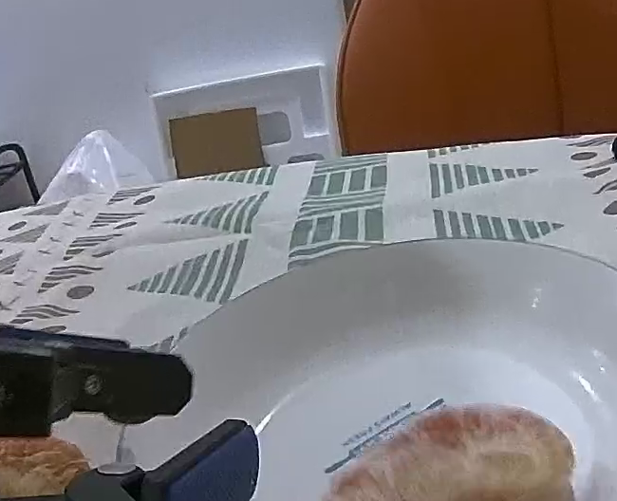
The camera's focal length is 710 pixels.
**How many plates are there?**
There is one plate.

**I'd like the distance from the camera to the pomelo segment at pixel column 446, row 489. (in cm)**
22.0cm.

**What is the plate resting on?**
It is resting on a table covered with a patterned tablecloth.

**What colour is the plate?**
The plate is white.

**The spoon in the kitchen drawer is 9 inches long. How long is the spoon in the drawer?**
The spoon in the drawer is 9 inches long.

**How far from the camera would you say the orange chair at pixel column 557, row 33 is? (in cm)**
73.6cm.

